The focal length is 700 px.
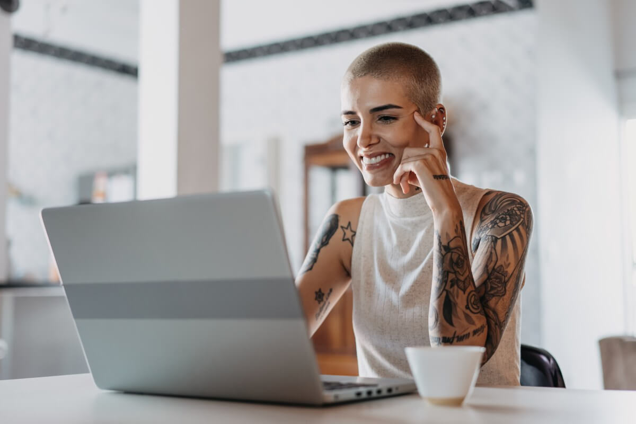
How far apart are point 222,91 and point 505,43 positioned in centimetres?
273

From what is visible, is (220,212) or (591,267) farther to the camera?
(591,267)

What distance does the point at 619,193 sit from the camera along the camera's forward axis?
5.01m

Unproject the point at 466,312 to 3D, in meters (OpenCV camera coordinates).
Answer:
(0.26, 0.17, 1.21)

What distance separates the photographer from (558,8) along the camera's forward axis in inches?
164

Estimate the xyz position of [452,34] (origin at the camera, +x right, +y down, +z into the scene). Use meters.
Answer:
(1.02, -1.34, 5.30)

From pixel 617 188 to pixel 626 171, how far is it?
0.16 m

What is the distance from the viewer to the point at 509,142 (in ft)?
16.3

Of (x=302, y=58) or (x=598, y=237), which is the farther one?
(x=302, y=58)

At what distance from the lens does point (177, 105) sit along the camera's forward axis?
254cm

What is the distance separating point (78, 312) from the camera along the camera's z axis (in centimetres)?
89

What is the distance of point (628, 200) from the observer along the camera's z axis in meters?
5.05

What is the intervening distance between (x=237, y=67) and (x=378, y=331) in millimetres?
5361

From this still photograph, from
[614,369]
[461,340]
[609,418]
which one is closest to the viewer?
[609,418]

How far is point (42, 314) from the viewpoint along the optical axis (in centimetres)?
396

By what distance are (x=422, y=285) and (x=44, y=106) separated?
5.35 m

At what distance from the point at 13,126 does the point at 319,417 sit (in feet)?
19.0

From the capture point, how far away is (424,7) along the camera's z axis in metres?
5.27

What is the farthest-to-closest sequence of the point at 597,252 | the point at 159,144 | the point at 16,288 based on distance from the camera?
the point at 597,252
the point at 16,288
the point at 159,144

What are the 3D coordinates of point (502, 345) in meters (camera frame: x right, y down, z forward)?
(0.36, 0.26, 1.37)

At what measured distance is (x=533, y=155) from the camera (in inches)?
192

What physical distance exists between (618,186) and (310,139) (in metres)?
2.44

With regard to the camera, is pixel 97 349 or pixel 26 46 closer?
pixel 97 349
